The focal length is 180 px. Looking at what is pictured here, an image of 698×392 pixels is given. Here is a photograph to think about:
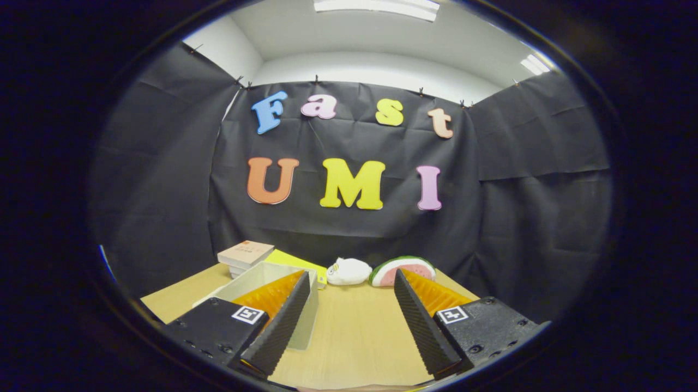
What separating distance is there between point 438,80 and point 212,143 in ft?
6.059

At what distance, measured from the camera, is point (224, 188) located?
2.665 feet

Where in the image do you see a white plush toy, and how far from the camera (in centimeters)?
(349, 271), 64.1 centimeters

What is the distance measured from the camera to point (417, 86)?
102.9 centimetres

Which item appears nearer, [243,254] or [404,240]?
[243,254]

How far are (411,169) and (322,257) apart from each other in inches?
30.22

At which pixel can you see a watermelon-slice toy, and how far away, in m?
[388, 275], 0.641 m

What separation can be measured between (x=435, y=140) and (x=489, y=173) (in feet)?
1.448

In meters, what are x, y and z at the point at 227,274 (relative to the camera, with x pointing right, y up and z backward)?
(-0.529, -0.351, -0.520)

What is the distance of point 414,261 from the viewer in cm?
65.5

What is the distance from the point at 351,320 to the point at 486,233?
100.9 cm

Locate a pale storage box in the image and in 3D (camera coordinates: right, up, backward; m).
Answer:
(257, 276), at (-0.287, -0.258, -0.413)

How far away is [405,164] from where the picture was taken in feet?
3.184

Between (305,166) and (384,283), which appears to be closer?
(384,283)

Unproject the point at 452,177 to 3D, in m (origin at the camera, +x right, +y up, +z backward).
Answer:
(0.625, 0.172, -0.988)

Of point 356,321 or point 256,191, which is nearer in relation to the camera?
point 356,321

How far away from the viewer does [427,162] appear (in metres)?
0.982

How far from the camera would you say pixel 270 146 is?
897 mm

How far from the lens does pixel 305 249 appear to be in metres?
0.902

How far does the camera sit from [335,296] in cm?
53.9

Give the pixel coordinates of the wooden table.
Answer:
[354,337]
